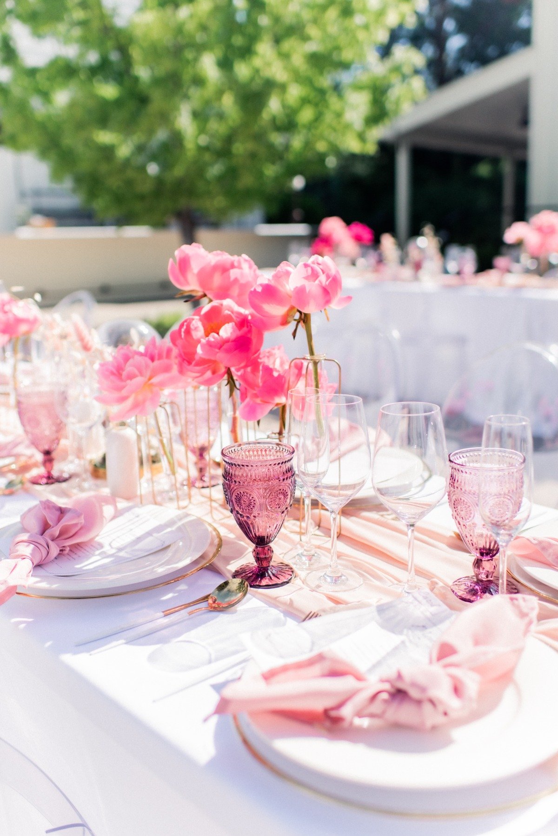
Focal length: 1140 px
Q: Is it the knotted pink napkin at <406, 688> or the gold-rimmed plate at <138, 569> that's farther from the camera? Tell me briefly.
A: The farther one is the gold-rimmed plate.
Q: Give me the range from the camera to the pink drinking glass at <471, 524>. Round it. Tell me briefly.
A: Maybe 4 feet.
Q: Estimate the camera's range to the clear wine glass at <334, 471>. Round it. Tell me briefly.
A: Its depth is about 4 feet.
